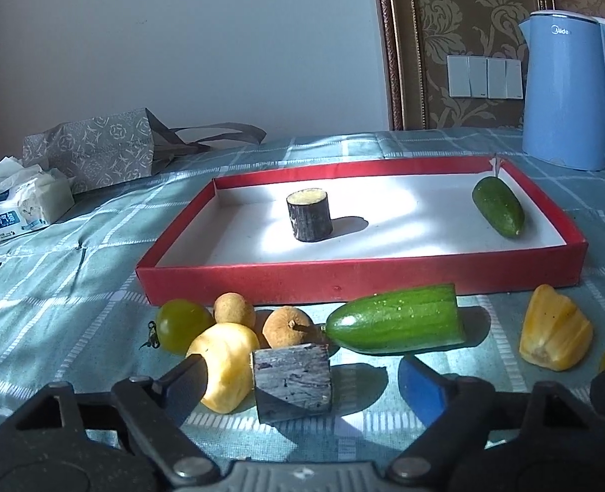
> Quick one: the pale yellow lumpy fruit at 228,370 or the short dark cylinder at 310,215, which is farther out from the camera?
The short dark cylinder
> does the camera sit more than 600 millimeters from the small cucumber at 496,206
No
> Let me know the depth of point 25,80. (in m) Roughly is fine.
About 0.76 meters
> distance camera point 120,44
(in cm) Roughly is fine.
About 73 centimeters
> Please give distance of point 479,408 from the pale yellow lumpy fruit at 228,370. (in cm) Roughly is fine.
About 12 centimeters
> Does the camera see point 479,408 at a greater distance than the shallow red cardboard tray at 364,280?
No
